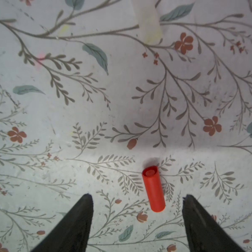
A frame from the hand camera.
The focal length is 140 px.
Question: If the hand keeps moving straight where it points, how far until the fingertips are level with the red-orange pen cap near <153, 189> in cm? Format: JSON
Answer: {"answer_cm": 3.1}

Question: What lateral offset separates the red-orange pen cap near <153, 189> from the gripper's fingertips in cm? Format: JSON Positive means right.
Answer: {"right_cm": 1.5}

